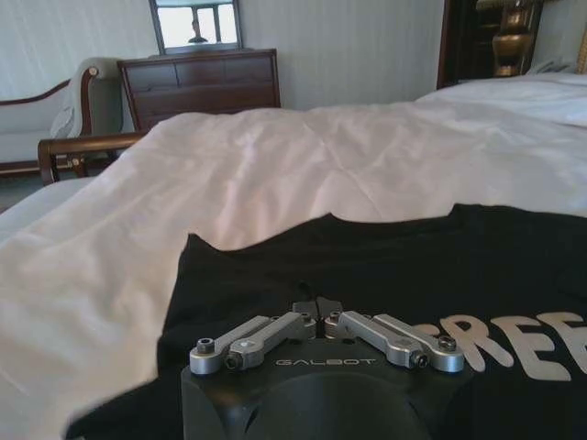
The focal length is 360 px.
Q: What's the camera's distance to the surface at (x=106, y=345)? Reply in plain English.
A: 0.28 metres, roughly.
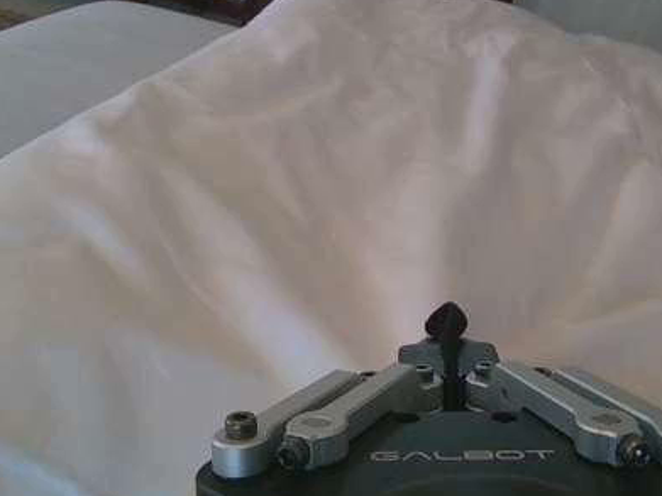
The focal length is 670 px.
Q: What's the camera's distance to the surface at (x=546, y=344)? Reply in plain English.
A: 0.33 metres, roughly.
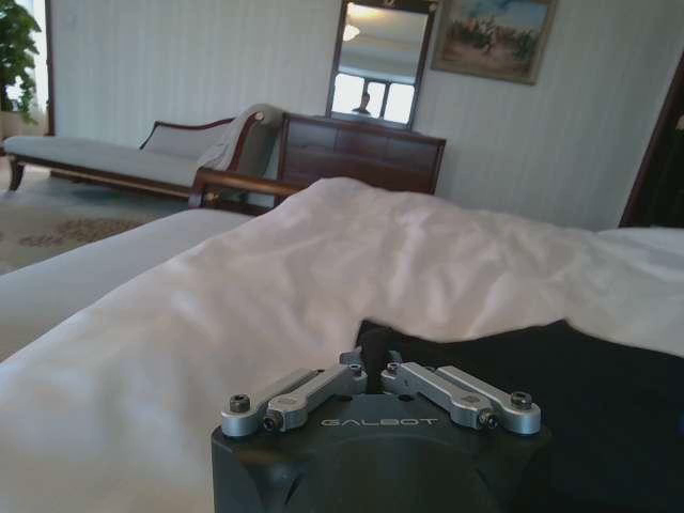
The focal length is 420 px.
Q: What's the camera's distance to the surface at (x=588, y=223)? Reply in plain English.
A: 3.42 metres, roughly.
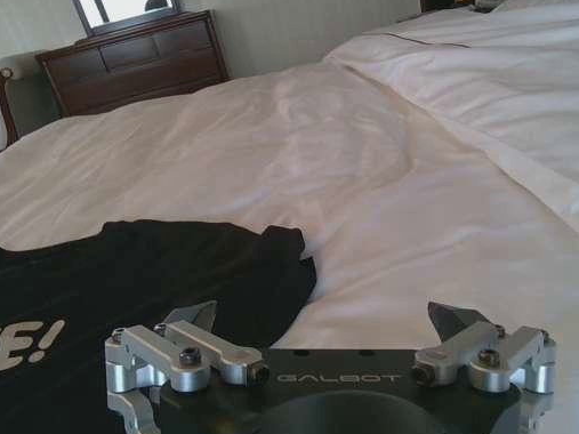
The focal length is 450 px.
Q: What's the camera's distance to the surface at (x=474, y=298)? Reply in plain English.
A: 0.35 metres, roughly.
